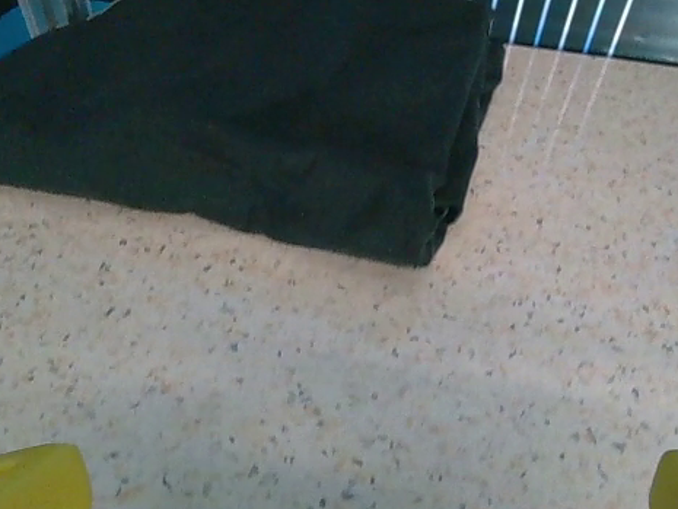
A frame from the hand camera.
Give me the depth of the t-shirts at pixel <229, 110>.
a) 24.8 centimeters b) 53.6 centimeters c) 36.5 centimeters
a) 24.8 centimeters
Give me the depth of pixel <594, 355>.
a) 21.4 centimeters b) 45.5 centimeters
a) 21.4 centimeters
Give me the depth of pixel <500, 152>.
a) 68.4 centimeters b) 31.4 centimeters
b) 31.4 centimeters
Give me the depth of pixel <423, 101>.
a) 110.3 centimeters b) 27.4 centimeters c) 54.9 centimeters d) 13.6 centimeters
b) 27.4 centimeters
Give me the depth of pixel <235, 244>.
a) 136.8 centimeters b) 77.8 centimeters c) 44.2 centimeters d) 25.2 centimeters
d) 25.2 centimeters
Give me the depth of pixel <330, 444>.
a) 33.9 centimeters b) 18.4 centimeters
b) 18.4 centimeters
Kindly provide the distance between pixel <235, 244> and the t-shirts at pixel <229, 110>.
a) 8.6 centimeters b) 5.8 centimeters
b) 5.8 centimeters
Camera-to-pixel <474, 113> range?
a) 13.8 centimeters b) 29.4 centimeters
b) 29.4 centimeters
